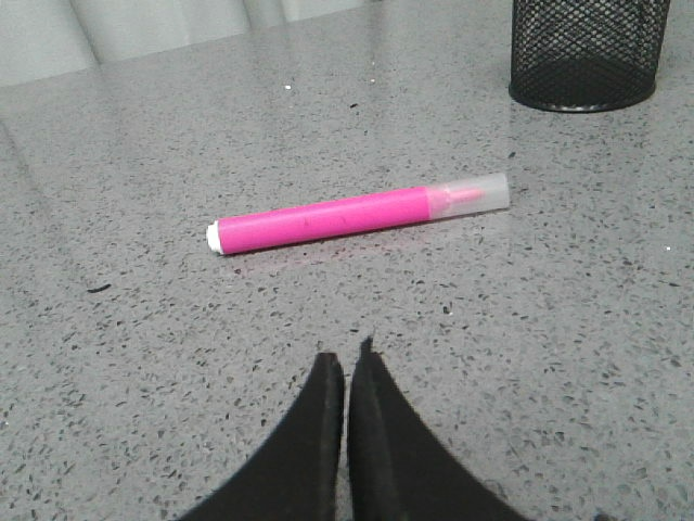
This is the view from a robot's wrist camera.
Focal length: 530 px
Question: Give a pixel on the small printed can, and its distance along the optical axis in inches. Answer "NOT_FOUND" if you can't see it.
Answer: NOT_FOUND

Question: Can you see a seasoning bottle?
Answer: No

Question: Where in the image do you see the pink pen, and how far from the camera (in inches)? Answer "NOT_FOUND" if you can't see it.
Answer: [347, 217], 9.0 inches

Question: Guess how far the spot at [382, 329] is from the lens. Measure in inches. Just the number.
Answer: 7.4

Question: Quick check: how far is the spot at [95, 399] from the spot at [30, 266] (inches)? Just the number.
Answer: 4.2

